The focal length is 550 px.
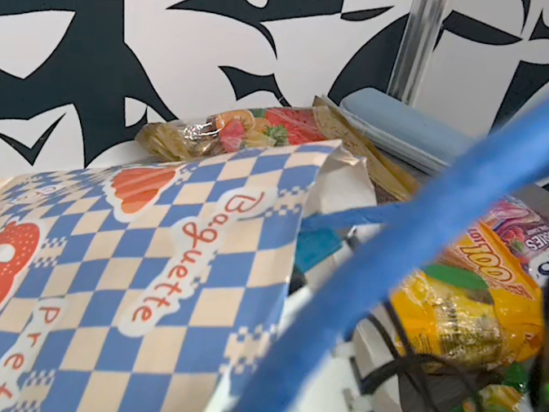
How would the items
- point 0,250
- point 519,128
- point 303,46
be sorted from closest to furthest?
point 519,128 < point 0,250 < point 303,46

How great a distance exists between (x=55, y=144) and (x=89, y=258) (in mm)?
457

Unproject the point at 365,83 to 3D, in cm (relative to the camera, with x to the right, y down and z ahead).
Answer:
(13.3, -18.0, 88.5)

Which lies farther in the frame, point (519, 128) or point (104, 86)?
point (104, 86)

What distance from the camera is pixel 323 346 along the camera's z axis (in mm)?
69

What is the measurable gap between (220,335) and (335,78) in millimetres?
739

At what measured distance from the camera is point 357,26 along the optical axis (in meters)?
0.806

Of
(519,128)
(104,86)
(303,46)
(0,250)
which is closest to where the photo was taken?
(519,128)

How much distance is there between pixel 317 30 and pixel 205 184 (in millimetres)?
620

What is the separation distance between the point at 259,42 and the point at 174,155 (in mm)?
217

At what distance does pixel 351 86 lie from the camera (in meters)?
0.866

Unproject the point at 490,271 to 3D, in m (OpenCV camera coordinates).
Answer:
(0.175, 0.049, 0.512)

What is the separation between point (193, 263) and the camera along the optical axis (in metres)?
0.155

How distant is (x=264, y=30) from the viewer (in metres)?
0.698

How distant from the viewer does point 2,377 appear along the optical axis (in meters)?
0.142

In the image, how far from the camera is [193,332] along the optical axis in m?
0.135

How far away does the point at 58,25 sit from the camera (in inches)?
20.36

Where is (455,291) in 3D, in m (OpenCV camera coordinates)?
(0.137, 0.061, 0.477)

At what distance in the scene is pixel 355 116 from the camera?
29.28 inches

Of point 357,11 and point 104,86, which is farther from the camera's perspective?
point 357,11

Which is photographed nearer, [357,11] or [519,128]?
[519,128]

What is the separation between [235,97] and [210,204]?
0.567m
